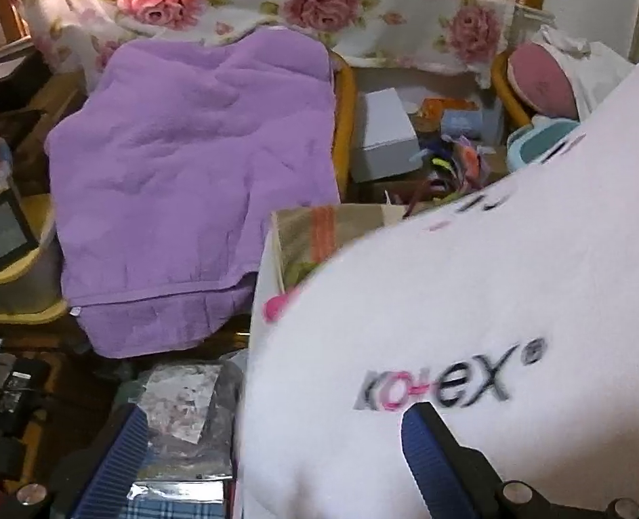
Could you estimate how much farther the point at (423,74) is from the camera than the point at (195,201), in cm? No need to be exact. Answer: 35 cm.
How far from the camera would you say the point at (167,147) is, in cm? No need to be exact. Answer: 73 cm.
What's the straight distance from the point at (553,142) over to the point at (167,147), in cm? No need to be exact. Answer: 66 cm.
